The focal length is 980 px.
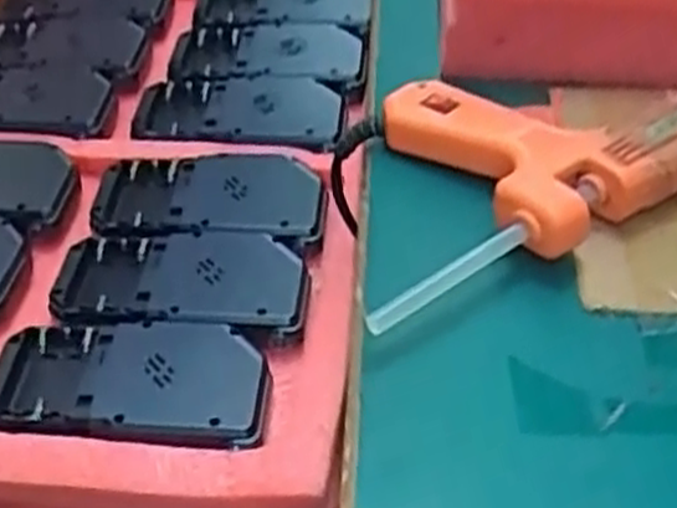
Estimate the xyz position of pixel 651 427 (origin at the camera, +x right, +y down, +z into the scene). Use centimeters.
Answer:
(10.2, 5.7, 32.1)

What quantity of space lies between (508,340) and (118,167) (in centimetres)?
25.9

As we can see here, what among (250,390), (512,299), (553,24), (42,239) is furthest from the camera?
(42,239)

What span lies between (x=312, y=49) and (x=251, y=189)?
145mm

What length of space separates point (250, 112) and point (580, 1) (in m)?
0.20

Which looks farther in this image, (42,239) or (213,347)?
(42,239)

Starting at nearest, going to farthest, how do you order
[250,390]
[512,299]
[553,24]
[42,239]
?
[512,299] → [250,390] → [553,24] → [42,239]

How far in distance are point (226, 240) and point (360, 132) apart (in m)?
0.09

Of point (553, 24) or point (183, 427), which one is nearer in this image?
point (183, 427)

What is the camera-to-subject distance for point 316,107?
1.750ft

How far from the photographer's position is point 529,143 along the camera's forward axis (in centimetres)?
38.3

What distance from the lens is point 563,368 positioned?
33.7cm

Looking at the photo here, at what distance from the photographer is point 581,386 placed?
1.089 ft

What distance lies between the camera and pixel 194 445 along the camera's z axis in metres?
0.39

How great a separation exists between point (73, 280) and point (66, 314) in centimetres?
2.2

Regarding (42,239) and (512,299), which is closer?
(512,299)

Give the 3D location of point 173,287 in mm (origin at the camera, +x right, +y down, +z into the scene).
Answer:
(-75, 15, 446)

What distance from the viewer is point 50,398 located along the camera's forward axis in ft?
1.34

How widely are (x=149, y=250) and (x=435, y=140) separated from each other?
0.15m

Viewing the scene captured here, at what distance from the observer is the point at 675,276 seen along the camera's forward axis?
1.206ft

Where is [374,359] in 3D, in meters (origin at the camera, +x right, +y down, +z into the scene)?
(0.012, 0.037, 0.340)

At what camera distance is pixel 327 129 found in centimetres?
52.3

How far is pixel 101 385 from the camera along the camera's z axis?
407 mm
